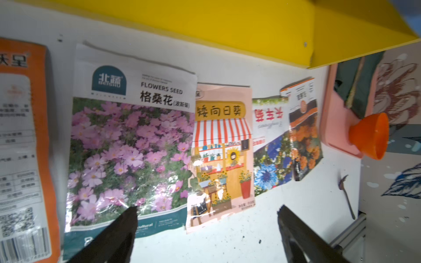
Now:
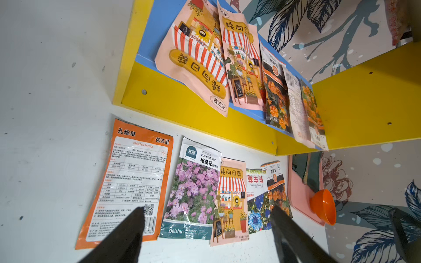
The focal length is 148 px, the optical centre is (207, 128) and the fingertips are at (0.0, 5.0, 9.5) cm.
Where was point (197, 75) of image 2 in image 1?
out of view
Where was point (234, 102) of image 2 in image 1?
out of view
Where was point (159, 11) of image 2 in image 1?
out of view
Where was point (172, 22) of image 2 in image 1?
out of view
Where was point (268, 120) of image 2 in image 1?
out of view
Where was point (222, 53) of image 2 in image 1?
out of view
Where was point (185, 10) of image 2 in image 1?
out of view
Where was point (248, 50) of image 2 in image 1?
out of view
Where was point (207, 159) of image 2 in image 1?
[158, 91]
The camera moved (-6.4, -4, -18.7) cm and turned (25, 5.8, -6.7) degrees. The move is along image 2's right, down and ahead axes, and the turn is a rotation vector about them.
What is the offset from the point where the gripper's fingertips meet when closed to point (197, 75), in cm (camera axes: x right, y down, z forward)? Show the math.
Match in image 1: out of view, so can't triangulate
Estimated depth ≈ 18.3 cm
Right of the camera ≈ -1.3 cm
Down from the camera ≈ -6.2 cm
From the fingertips = (right, down, depth) - fingertips = (-1.3, -6.2, 18.3) - (0.0, 5.0, 9.5) = (-1.3, -11.2, 8.8) cm
Between the fingers? no
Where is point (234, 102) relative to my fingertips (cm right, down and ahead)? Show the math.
Match in image 1: out of view, so can't triangulate
Estimated depth ≈ 21.3 cm
Right of the camera ≈ 3.8 cm
Down from the camera ≈ -3.5 cm
From the fingertips = (right, down, depth) - fingertips = (3.8, -3.5, 21.3) - (0.0, 5.0, 9.5) = (3.8, -8.5, 11.8) cm
Between the fingers? no
